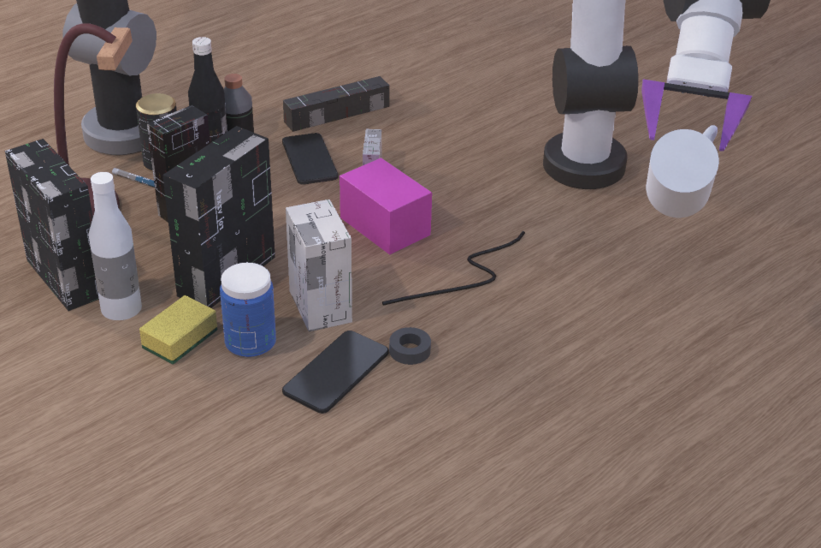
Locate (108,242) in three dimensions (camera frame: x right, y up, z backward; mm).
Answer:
(-425, 44, -1823)

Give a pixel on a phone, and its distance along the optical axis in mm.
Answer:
[310, 158], 2248 mm

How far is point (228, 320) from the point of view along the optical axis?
1.81 m

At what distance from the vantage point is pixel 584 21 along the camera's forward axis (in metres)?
2.08

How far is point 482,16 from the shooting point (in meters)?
2.70

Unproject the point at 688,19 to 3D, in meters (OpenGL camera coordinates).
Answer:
(0.371, 0.339, -1.726)

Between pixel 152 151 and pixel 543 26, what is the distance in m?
0.98

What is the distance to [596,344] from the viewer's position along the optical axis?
1887 millimetres

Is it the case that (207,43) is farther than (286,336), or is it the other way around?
(207,43)

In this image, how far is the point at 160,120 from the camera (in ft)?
6.62

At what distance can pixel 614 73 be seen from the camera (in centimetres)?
210.0

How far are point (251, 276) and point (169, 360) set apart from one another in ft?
0.56

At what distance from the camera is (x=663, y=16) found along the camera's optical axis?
272.1 cm

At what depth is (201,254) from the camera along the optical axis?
1.86 meters

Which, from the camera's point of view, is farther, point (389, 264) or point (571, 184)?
point (571, 184)

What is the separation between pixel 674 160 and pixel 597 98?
1.596ft

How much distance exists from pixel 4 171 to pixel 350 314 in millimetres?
717

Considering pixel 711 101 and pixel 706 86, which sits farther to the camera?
pixel 711 101
